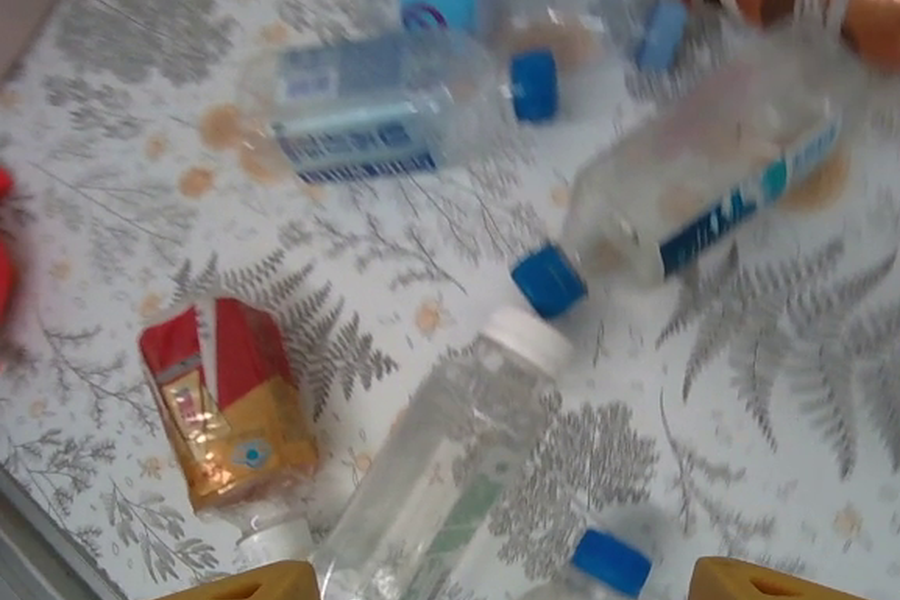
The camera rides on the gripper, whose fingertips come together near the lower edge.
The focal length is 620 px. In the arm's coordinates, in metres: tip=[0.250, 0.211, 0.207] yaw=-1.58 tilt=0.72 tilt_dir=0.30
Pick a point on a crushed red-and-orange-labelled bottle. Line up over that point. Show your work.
Crushed red-and-orange-labelled bottle: at (220, 399)
Spot straight below the gripper: (609, 538)
Offset right in the picture ≈ -0.168 m
Offset up in the picture ≈ 0.060 m
Picture right, in the arm's axes = (cos(yaw), sin(yaw)) = (cos(-1.58), sin(-1.58)) = (-0.009, -1.000)
Picture up, in the arm's axes = (-sin(yaw), cos(yaw)) = (1.000, -0.009)
Move = offset right * picture right + offset up * picture up = -0.168 * (-0.009, -1.000) + 0.060 * (1.000, -0.009) = (0.062, 0.167) m
Target = tip + move = (0.250, 0.211) + (0.062, 0.167) = (0.312, 0.378) m
Length of the move = sqrt(0.062^2 + 0.167^2) = 0.178 m
Lined up to begin with (within 0.02 m)? 0.178 >= 0.02, so no
